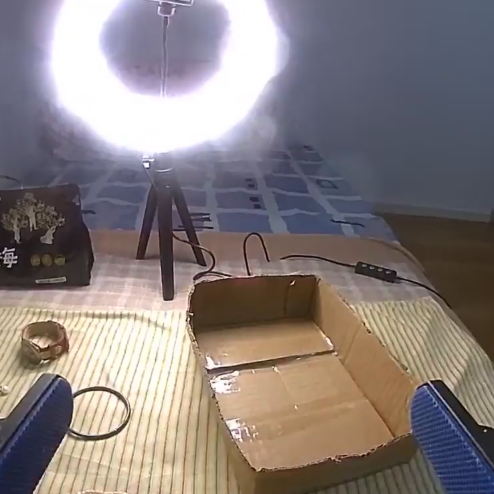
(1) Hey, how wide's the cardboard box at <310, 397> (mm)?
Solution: 183 mm
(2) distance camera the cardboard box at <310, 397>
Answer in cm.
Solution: 40 cm
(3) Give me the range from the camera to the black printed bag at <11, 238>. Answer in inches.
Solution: 21 in
